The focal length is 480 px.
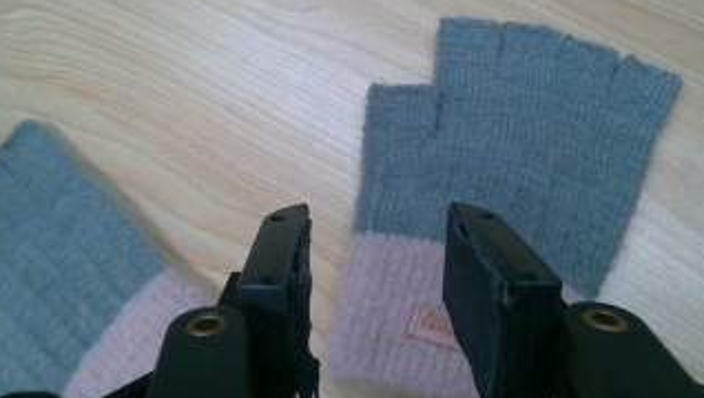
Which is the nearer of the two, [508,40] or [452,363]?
[452,363]

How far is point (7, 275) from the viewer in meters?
0.187

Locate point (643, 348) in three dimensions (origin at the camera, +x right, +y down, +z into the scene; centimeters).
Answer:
(3.7, 1.9, 6.2)

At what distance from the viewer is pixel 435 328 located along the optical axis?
156 mm

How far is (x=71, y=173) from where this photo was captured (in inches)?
7.85

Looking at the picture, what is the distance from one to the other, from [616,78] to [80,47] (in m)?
0.238

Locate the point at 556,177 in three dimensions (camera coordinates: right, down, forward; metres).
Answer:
(0.076, -0.008, 0.181)

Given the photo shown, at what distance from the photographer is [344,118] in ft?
0.668

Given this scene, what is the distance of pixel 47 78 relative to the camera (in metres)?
0.223

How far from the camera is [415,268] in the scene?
16.5 centimetres

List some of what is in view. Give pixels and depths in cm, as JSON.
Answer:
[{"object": "small label", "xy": [435, 328], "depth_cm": 15.6}]

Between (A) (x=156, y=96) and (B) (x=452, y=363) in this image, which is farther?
(A) (x=156, y=96)

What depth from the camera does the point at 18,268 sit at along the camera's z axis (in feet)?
0.616

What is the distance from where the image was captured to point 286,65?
0.701 feet

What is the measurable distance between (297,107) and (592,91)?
0.119 metres

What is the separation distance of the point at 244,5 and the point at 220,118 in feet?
0.192

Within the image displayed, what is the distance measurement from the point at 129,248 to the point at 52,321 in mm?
39
